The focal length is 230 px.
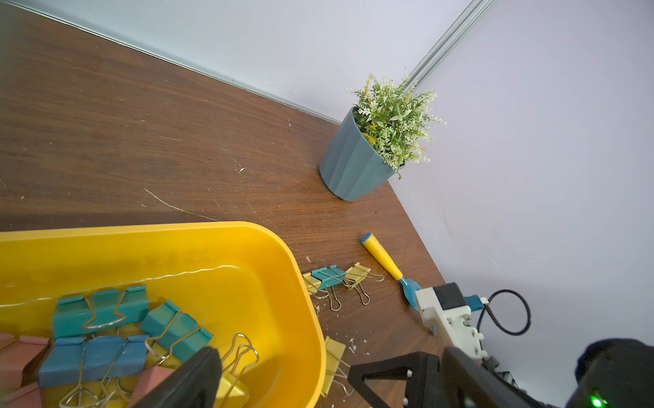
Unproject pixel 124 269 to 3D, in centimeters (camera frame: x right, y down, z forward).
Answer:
(-16.8, 3.7, 19.0)

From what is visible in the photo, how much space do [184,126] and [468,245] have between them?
634 millimetres

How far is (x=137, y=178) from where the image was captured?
9.78 inches

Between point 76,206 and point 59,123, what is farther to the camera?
point 59,123

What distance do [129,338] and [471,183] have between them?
26.16 inches

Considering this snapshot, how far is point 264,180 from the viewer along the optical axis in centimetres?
36.2

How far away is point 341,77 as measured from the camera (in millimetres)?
549

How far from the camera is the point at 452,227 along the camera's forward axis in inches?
23.54

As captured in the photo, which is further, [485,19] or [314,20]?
[485,19]

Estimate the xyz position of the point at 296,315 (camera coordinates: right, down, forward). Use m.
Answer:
(-0.031, 0.087, 0.228)

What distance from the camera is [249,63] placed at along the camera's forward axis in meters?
0.437

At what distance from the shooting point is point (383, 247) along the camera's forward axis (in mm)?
472

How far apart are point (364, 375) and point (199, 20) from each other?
510 mm

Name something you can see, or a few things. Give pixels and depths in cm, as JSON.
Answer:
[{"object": "tabletop", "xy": [141, 140], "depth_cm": 27.2}]

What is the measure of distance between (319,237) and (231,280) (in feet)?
0.507

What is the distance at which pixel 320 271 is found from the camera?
0.325 metres

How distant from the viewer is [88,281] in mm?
179

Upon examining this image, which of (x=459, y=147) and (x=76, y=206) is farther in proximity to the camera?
(x=459, y=147)
